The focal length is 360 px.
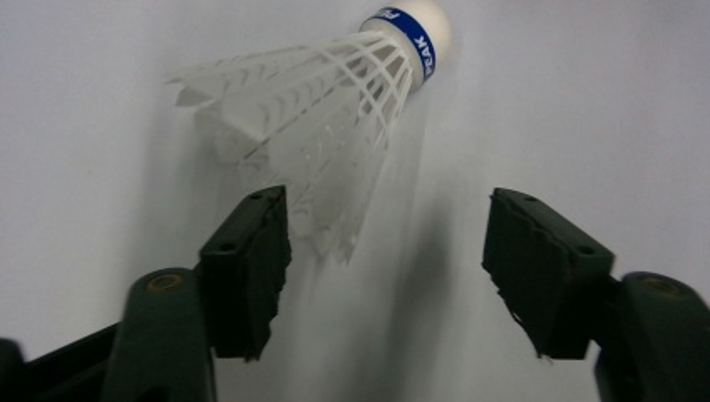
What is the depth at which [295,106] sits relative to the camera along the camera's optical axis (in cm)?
8.1

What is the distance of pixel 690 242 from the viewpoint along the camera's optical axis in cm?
12.7

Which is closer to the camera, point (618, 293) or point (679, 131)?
point (618, 293)

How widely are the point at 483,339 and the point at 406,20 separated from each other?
106mm

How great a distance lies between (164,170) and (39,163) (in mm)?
45

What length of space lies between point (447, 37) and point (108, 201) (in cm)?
12.8

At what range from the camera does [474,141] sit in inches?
5.02

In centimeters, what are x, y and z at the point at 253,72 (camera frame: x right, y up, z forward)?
(-2.4, 3.0, 8.6)

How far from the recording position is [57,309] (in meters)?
0.127

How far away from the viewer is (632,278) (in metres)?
0.067

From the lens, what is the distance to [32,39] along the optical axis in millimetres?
129

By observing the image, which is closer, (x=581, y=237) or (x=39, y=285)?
(x=581, y=237)

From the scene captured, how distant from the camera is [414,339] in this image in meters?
0.126

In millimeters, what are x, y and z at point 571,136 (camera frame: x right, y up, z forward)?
(76, 23, 127)

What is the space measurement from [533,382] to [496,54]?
0.381 ft

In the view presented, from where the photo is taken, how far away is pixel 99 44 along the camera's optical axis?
5.07 inches

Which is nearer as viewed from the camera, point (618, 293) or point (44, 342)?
point (618, 293)

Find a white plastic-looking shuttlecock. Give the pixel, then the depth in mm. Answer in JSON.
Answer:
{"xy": [318, 126], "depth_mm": 83}
